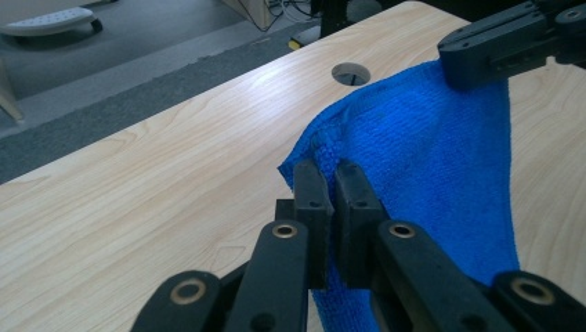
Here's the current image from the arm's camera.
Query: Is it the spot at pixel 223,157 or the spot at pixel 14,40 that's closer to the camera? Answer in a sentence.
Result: Looking at the spot at pixel 223,157 and the spot at pixel 14,40, the camera sits closer to the spot at pixel 223,157.
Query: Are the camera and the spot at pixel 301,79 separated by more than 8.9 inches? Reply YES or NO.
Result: YES
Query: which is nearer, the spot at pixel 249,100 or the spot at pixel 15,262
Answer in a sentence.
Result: For the spot at pixel 249,100 versus the spot at pixel 15,262, closer to the camera is the spot at pixel 15,262.
